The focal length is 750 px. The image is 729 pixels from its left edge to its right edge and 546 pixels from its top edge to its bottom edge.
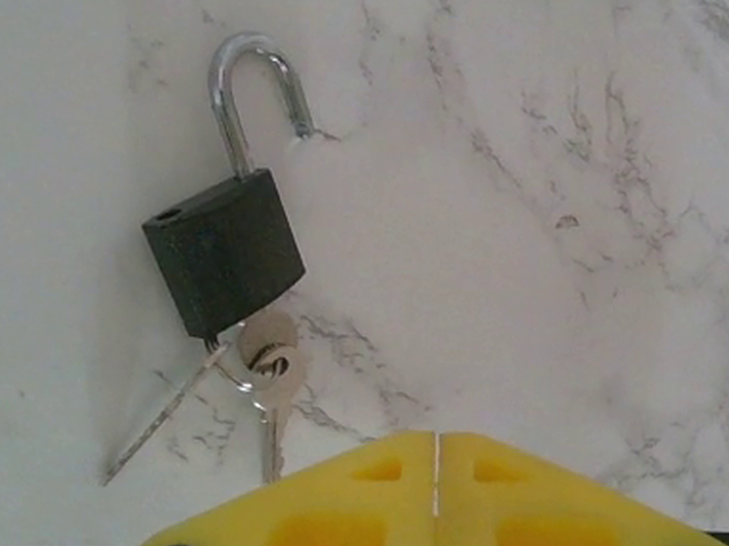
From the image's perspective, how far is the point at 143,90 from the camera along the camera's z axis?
0.163 metres

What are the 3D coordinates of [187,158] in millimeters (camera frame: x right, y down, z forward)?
(-40, -26, 172)

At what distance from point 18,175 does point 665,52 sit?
26.7cm

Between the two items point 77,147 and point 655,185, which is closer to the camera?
point 77,147

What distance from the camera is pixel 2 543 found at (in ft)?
0.513

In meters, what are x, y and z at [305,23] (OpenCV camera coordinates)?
(-0.015, -0.063, 0.188)

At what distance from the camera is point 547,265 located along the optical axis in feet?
0.883

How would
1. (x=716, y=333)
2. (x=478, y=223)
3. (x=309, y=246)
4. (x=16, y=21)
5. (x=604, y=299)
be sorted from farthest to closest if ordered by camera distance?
(x=716, y=333) > (x=604, y=299) > (x=478, y=223) > (x=309, y=246) > (x=16, y=21)

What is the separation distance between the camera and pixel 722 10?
1.126 feet

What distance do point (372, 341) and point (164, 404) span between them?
2.50 inches

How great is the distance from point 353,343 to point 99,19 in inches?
4.11

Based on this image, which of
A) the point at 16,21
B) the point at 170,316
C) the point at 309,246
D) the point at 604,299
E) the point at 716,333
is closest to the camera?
the point at 16,21

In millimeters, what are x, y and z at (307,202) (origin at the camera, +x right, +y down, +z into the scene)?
(-14, -18, 195)

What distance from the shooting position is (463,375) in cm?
24.5

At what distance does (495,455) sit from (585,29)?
226 mm

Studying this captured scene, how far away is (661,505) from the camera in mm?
354

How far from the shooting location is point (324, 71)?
0.194 metres

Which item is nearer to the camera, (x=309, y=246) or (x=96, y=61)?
(x=96, y=61)

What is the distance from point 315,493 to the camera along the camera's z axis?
0.076 meters

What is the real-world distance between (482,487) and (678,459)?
0.329 m

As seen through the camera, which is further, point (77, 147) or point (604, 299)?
point (604, 299)

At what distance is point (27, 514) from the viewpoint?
0.159 m

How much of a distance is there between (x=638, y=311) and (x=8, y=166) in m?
0.256
